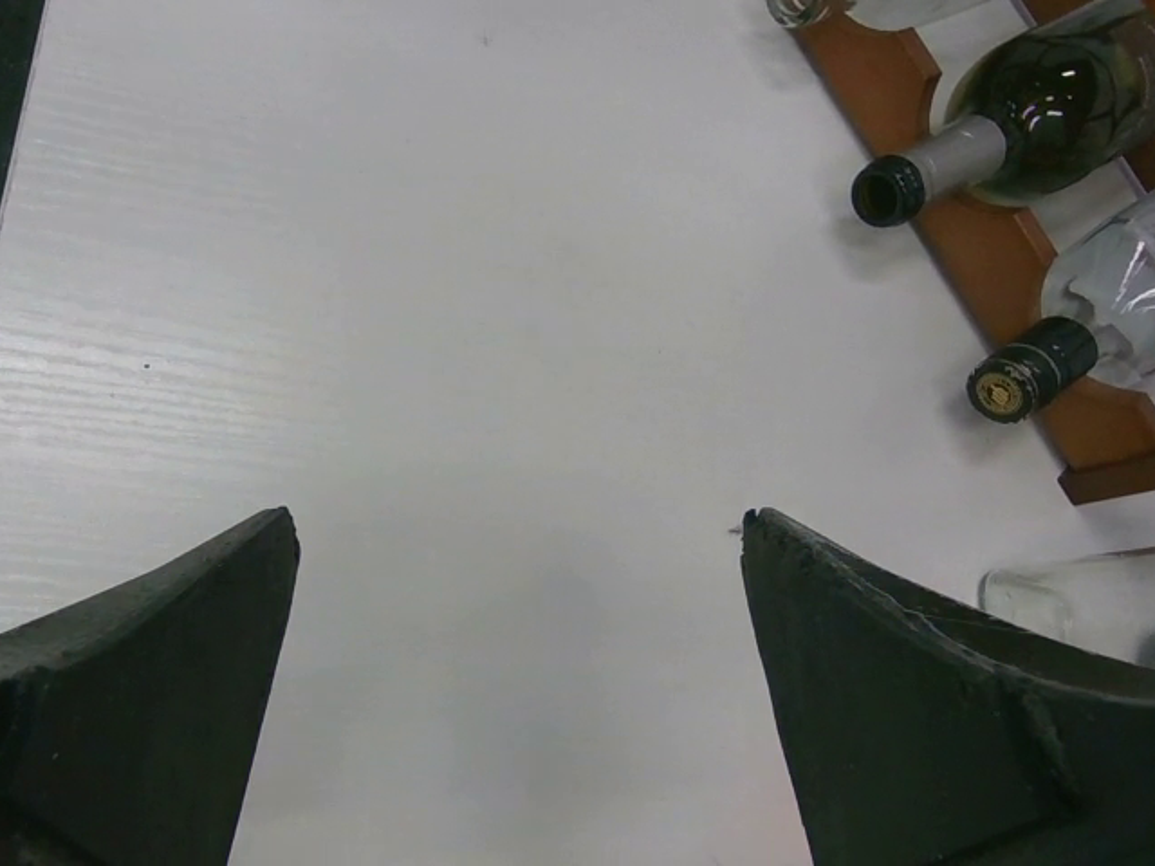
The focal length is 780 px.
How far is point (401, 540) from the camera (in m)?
0.232
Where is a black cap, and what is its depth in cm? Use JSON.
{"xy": [1047, 359], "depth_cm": 30.8}
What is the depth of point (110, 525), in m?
0.203
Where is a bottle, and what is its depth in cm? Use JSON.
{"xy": [1083, 85], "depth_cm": 33.4}
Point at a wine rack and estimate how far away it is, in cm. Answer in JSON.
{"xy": [1132, 446], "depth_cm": 33.7}
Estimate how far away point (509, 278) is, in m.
0.273
